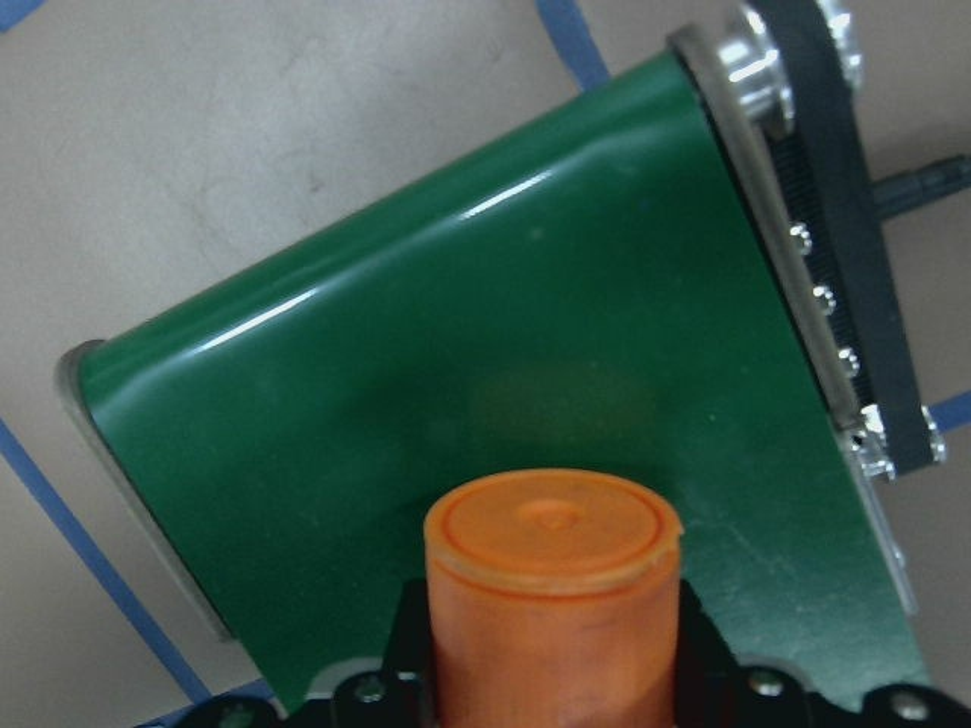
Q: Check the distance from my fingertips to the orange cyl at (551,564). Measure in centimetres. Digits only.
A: 5
